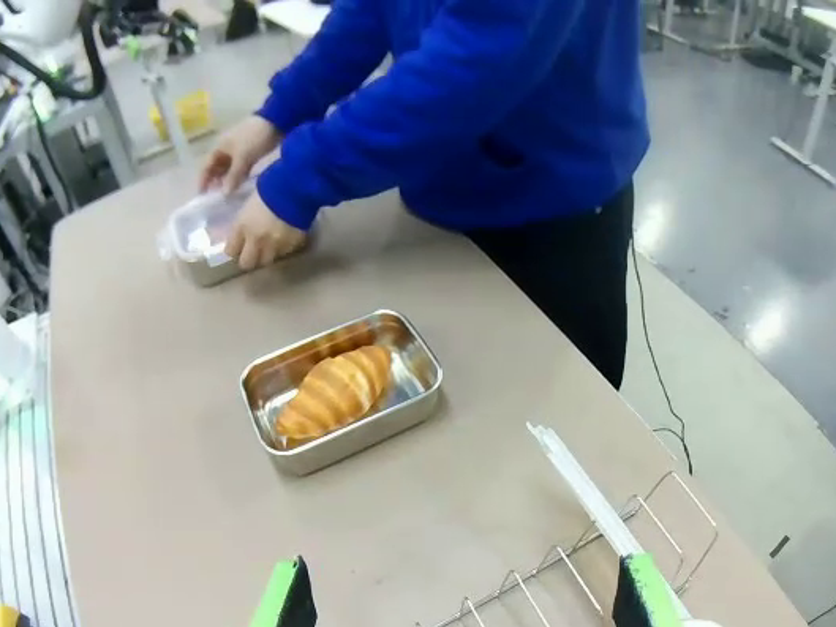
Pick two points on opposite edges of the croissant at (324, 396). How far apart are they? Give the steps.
True span: about 12.6 cm
Endpoints: (278, 416), (390, 368)
Apparent span = sqrt((390 - 278)^2 + (416 - 368)^2) = 122 px
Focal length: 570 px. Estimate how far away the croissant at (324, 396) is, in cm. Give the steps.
Distance = focal length * true span / apparent span = 570 * 12.6 / 122 = 58.9 cm
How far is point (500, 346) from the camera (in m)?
0.631
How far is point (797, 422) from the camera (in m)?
1.547
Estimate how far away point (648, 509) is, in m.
0.498
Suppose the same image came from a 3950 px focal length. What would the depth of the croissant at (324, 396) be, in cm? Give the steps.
Distance = focal length * true span / apparent span = 3950 * 12.6 / 122 = 408.0 cm
